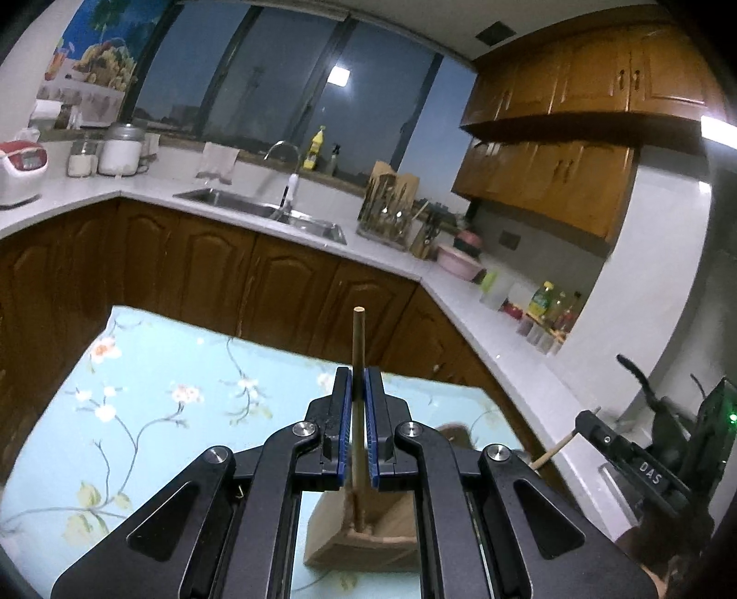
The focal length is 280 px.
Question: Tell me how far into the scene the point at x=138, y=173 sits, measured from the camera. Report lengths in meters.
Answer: 1.133 m.

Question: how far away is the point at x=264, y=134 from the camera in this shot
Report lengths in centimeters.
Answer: 136.2 cm.

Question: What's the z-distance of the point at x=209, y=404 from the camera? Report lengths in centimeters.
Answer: 31.1 cm.

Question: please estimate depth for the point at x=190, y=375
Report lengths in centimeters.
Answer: 33.5 cm.

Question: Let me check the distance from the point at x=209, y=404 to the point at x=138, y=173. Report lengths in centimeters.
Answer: 157.3 cm.

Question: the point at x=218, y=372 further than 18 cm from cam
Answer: Yes.

